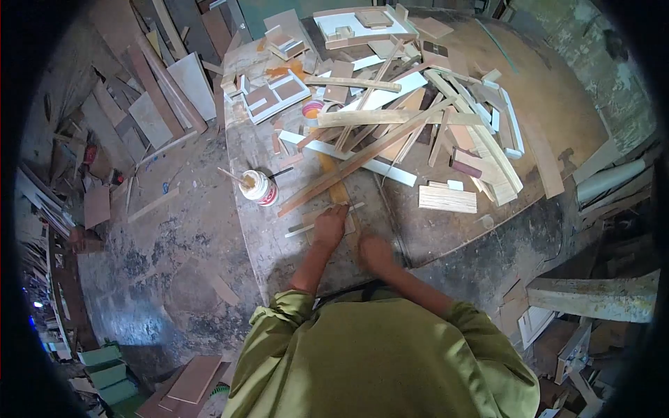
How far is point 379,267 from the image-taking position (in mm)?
467

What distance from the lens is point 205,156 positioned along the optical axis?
1.685m

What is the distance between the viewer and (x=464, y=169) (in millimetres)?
546

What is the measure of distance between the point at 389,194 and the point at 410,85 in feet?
1.213

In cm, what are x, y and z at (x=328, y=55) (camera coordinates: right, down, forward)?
(-5.4, -59.4, 68.2)

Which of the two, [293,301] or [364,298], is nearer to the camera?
[293,301]

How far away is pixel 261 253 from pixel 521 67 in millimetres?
1676

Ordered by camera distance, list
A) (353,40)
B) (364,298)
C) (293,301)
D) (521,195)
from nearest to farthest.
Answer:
1. (293,301)
2. (364,298)
3. (521,195)
4. (353,40)

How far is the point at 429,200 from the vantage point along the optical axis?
0.553m

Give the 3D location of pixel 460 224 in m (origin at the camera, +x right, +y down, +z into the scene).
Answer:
(0.338, 0.050, 0.546)

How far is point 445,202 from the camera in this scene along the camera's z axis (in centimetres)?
55.2

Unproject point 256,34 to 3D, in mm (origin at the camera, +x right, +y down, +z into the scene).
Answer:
(-803, -1619, 1393)

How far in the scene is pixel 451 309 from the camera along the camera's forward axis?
0.342m

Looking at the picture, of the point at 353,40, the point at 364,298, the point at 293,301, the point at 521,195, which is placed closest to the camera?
the point at 293,301

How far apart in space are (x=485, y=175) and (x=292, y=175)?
0.606 metres

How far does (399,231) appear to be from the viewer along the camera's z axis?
1.843ft

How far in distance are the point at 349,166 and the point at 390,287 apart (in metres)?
0.332

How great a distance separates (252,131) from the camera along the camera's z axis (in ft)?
2.254

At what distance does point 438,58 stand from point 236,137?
0.841m

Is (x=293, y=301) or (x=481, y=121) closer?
(x=293, y=301)

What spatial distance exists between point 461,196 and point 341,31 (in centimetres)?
80.3

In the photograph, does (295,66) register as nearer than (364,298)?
No

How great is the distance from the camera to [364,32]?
27.20 inches
